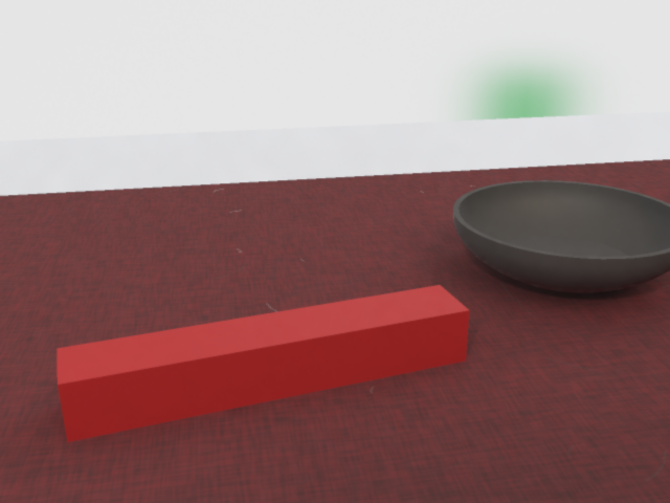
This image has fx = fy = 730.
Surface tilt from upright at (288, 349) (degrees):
1 deg
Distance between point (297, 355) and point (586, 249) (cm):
20.7 cm
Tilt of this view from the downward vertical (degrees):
68 deg
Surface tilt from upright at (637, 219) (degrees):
34 deg
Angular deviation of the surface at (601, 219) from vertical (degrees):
46 deg
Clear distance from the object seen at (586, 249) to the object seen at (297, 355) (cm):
4.2 cm
